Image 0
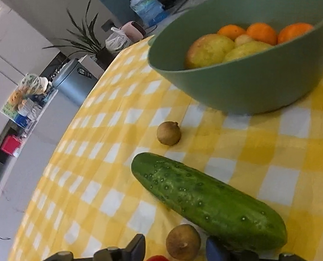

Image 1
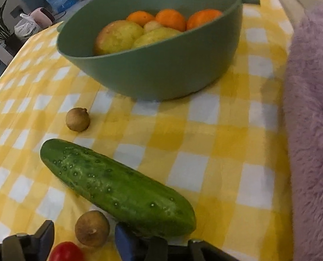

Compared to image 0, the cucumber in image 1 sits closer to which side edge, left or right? left
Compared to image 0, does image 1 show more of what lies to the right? yes
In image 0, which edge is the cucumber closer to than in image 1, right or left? right
